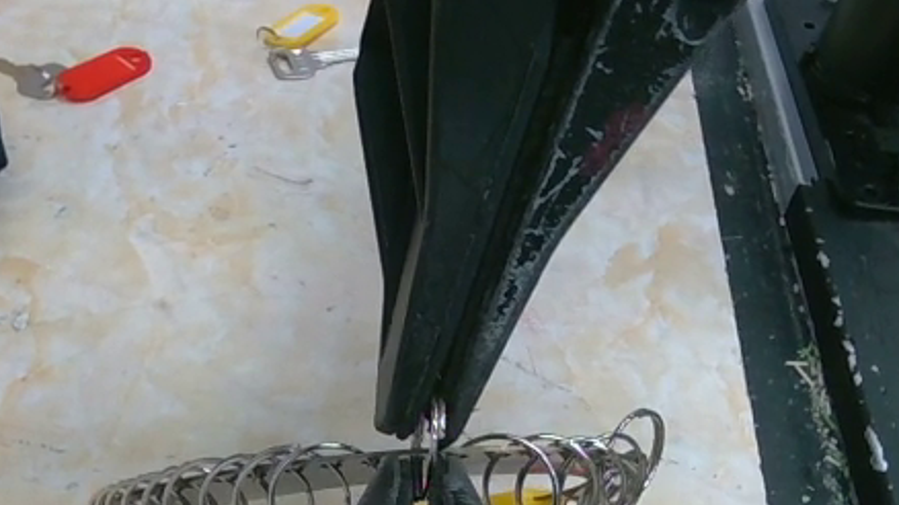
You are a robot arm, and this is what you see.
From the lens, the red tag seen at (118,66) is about 376 millimetres away.
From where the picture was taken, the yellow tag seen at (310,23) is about 410 millimetres away.
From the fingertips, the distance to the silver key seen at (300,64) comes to 302 millimetres.
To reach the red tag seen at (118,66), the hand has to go left.
